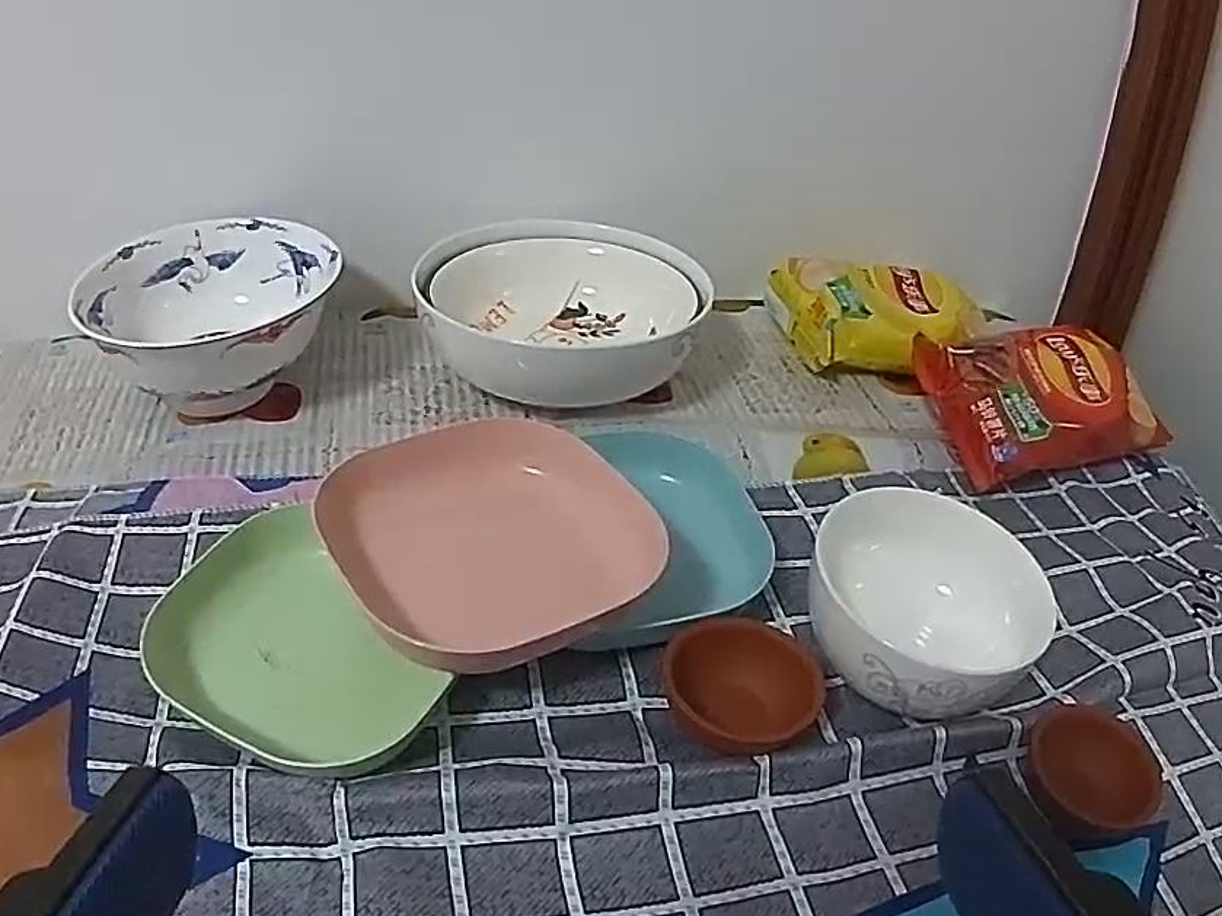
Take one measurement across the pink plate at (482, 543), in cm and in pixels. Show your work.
Actual span ≈ 13.5 cm
Opposite edges: (364, 607), (606, 461)
Span in the image = √((606 - 364)² + (607 - 461)²) = 283 px
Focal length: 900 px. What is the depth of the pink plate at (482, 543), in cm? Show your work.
Distance = focal length × actual span / span in the image = 900 × 13.5 / 283 = 42.9 cm
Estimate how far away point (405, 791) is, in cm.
33.2
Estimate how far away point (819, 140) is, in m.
0.65
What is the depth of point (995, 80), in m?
0.63
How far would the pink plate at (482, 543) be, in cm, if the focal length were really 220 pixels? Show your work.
Distance = focal length × actual span / span in the image = 220 × 13.5 / 283 = 10.5 cm
